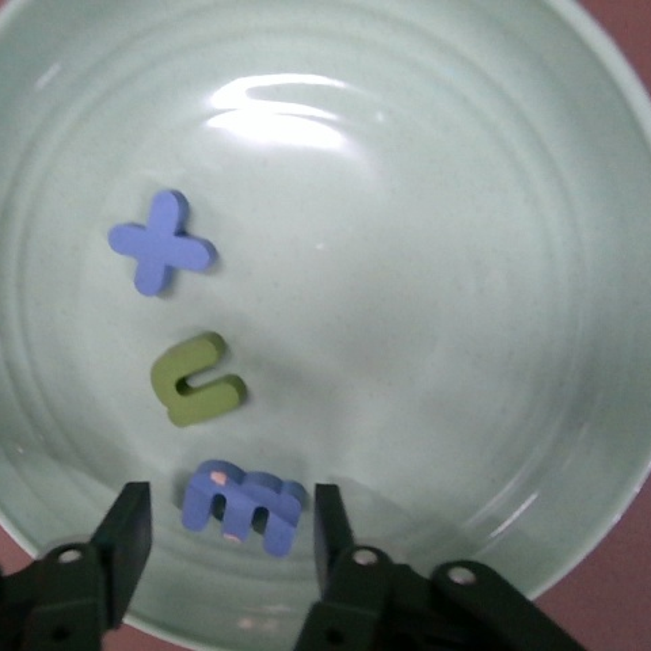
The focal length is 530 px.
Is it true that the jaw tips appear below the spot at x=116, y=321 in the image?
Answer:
Yes.
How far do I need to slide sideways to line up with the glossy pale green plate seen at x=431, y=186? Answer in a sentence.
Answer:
Lining my fingers up with the glossy pale green plate seen at x=431, y=186 takes a sideways move of 0.055 m right.
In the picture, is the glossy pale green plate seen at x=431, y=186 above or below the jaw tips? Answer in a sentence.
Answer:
In the picture, the glossy pale green plate seen at x=431, y=186 is above the jaw tips.
